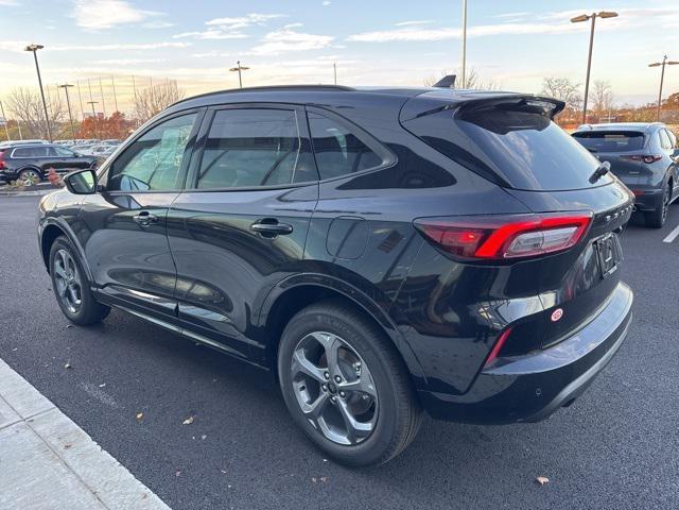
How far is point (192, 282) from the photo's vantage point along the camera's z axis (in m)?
3.17

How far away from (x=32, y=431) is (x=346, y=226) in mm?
2171

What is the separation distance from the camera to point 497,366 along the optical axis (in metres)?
2.10

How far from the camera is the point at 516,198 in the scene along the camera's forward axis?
81.0 inches

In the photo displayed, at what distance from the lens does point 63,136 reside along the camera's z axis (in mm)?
79438

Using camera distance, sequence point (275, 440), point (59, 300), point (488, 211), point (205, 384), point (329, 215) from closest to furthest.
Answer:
point (488, 211)
point (329, 215)
point (275, 440)
point (205, 384)
point (59, 300)

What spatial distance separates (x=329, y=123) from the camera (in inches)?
102

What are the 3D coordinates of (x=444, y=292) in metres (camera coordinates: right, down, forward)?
(0.42, 0.15, 2.08)

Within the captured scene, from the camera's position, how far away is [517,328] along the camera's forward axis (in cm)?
206

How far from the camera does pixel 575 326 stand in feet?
7.60

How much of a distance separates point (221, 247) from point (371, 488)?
4.81ft

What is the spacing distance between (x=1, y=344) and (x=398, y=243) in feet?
12.1

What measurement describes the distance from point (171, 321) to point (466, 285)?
7.03 feet

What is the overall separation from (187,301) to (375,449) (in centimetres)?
150

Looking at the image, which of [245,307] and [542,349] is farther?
[245,307]

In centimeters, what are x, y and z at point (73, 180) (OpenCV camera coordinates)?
(-204, -57, 401)

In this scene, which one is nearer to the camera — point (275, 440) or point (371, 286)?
point (371, 286)

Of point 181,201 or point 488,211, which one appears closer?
point 488,211

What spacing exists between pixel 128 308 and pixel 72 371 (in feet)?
1.88

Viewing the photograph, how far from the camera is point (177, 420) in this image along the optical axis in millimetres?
3061

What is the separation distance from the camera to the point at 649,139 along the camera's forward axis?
7867 millimetres

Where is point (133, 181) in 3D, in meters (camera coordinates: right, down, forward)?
(-1.45, -0.52, 3.66)

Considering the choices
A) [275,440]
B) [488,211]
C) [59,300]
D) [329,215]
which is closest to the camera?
[488,211]
